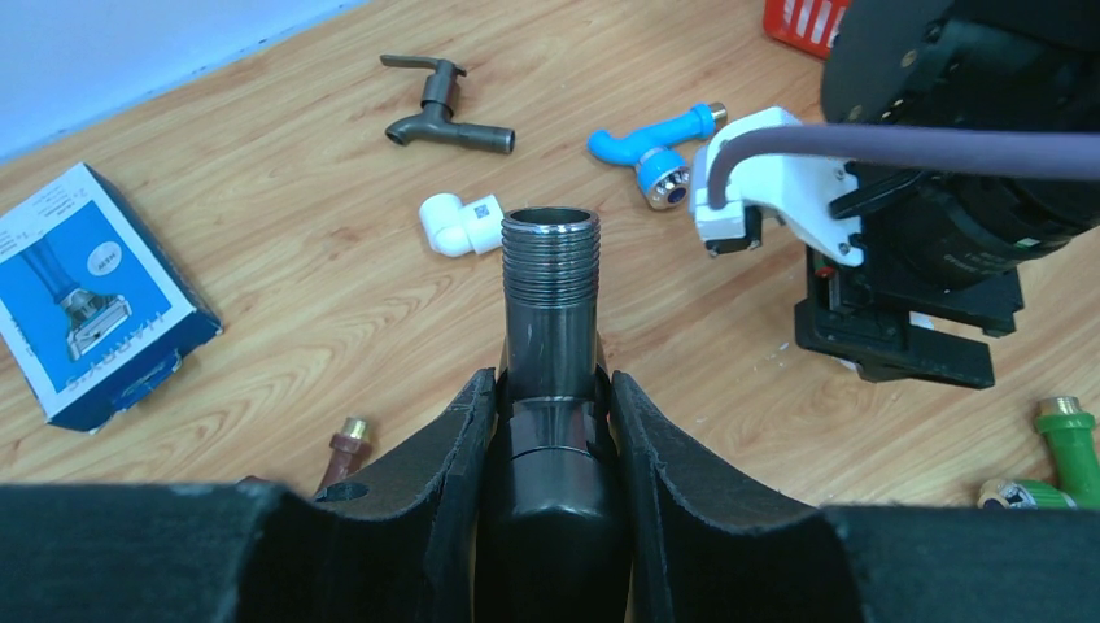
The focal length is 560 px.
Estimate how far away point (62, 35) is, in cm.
47.3
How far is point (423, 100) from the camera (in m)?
0.463
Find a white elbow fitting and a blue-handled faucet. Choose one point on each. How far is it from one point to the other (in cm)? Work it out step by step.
White elbow fitting: pixel (459, 226), depth ≈ 40.3 cm
Blue-handled faucet: pixel (640, 149), depth ≈ 42.8 cm
Gap in the image plane ≈ 14.7 cm
Depth gap = 42.8 − 40.3 = 2.5 cm
Straight-line distance = √(gap in the image plane² + depth gap²) = √(14.7² + 2.5²) = 14.9 cm
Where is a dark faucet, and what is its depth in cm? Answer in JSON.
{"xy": [430, 126], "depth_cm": 45.8}
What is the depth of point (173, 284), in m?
0.401
